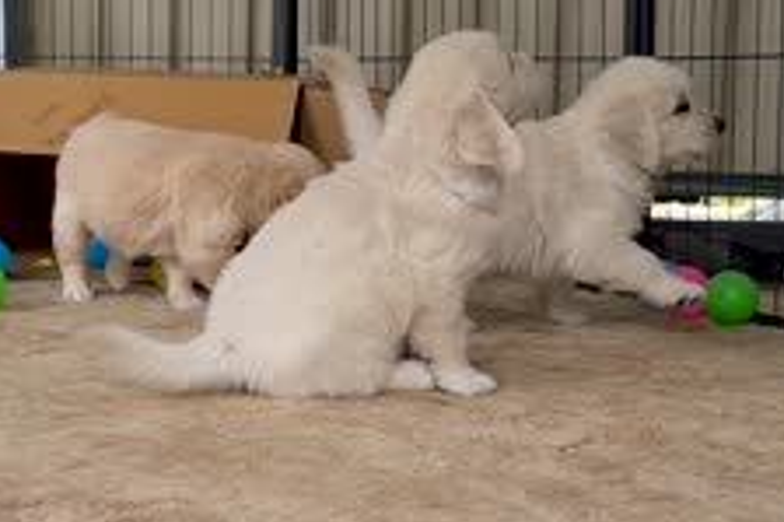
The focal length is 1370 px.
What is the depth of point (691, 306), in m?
2.843
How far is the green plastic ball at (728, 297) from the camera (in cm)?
280.3
